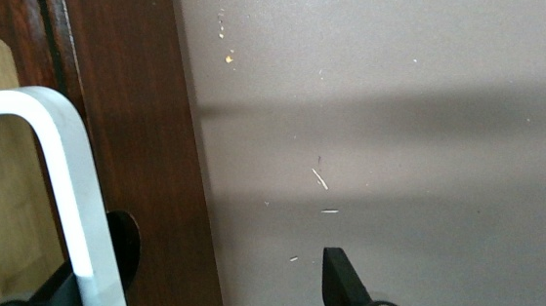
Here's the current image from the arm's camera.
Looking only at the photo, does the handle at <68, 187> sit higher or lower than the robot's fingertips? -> Higher
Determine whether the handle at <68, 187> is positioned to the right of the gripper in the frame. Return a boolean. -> False
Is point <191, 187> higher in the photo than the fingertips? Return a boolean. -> True
